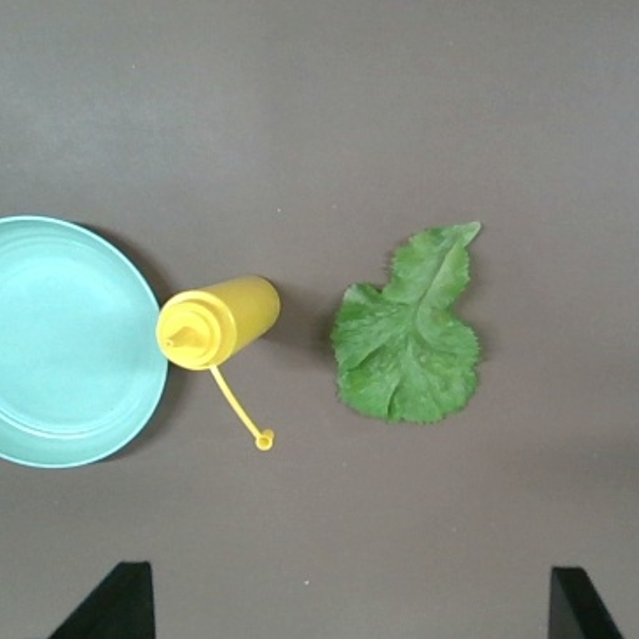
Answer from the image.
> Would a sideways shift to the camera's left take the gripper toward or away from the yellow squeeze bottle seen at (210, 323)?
toward
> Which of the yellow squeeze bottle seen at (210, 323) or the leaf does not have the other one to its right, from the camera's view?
the leaf
